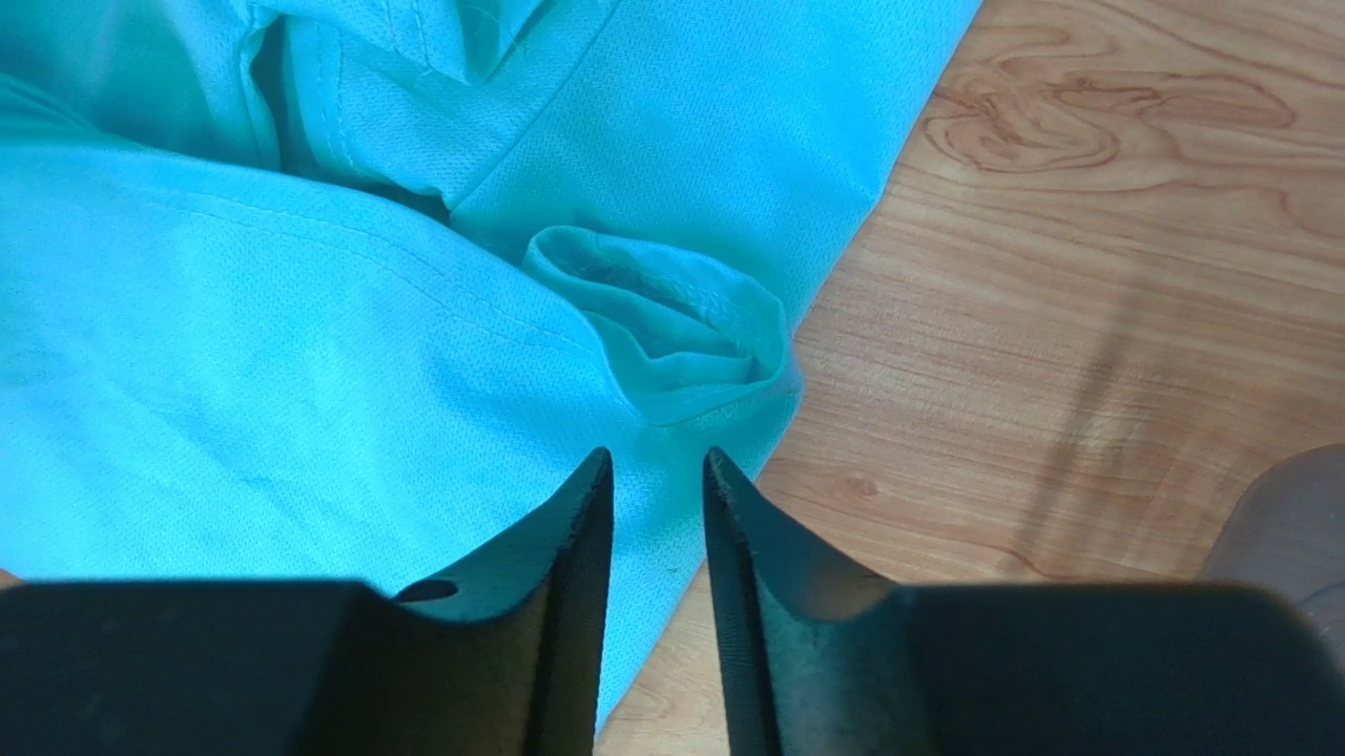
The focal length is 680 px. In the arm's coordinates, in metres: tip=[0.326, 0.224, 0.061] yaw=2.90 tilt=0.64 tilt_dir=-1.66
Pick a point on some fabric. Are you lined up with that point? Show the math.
Fabric: pixel (422, 237)
Going straight down, the gripper lands at: (671, 427)
Error right in the image ~ -0.061 m
Error up in the image ~ 0.046 m
Image right, in the arm's axes = (cos(yaw), sin(yaw)) = (cos(2.90), sin(2.90)) = (-0.971, 0.239)
Image up, in the arm's axes = (-sin(yaw), cos(yaw)) = (-0.239, -0.971)
Move = error right * image right + error up * image up = -0.061 * (-0.971, 0.239) + 0.046 * (-0.239, -0.971) = (0.048, -0.059) m
New position = tip + move = (0.326, 0.224) + (0.048, -0.059) = (0.374, 0.165) m
Length of the move = sqrt(0.048**2 + (-0.059)**2) = 0.076 m
Lined up (within 0.02 m)? 0.076 >= 0.02, so no
